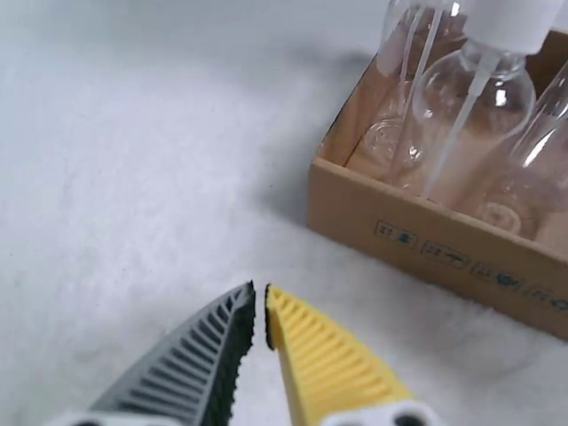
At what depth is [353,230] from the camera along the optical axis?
0.24m

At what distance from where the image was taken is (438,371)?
0.22 metres

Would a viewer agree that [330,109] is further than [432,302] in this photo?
Yes

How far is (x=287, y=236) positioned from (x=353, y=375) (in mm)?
170

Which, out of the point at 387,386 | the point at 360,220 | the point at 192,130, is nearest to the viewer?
the point at 387,386

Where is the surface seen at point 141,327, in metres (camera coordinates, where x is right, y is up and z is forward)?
(-0.084, -0.066, 0.234)

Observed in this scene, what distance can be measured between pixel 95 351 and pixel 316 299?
12.8cm

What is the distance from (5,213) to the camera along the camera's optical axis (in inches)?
10.87

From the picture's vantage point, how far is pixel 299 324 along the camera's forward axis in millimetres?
116

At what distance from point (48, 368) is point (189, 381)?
177 millimetres

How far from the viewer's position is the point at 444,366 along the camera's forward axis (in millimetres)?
219

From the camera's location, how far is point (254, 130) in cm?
31.6

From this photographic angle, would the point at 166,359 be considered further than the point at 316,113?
No

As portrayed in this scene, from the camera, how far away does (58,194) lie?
0.947 ft

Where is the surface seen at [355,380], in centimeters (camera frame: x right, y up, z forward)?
(1.6, -3.9, 9.4)

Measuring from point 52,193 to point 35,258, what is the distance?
53 millimetres

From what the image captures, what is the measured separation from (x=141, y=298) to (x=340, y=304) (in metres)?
0.12

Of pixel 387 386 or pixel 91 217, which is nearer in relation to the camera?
pixel 387 386

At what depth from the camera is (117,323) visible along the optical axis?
23.5cm

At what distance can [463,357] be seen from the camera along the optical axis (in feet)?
0.73

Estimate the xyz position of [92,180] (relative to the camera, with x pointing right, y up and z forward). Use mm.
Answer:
(-142, 24, 295)

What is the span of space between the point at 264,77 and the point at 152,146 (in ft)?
0.38

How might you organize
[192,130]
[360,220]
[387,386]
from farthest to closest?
[192,130], [360,220], [387,386]
